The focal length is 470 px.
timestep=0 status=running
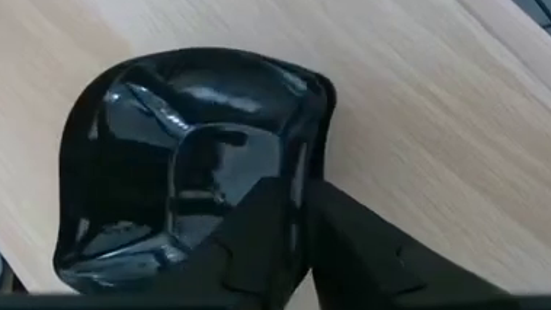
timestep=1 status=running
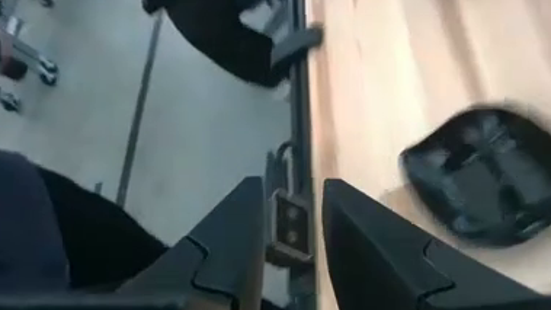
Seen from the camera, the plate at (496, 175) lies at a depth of 283mm.
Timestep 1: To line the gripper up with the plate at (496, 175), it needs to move 140mm to the right.
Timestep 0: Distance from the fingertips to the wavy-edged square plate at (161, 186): 44mm.
